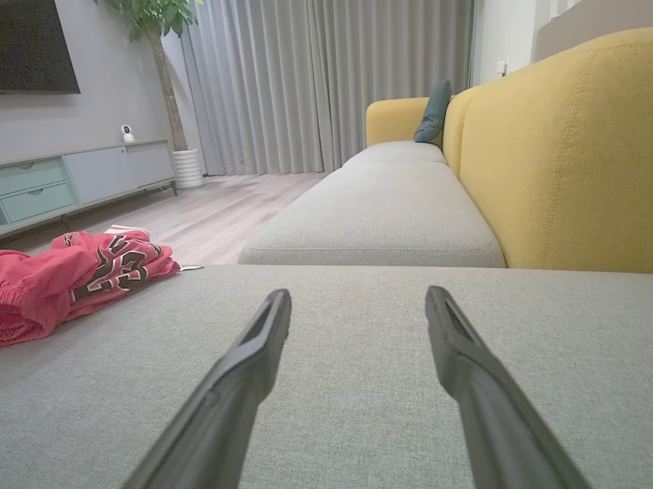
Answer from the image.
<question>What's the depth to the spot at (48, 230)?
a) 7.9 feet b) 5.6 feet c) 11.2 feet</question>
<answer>a</answer>
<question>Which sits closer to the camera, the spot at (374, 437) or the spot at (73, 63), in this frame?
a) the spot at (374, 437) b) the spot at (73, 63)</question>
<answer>a</answer>
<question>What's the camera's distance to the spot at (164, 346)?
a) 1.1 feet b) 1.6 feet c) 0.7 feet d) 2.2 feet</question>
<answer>a</answer>
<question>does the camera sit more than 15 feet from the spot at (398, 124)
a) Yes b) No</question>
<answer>b</answer>
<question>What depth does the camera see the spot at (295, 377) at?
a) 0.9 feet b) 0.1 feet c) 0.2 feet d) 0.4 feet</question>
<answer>a</answer>
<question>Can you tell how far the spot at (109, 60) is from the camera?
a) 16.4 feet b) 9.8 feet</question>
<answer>b</answer>
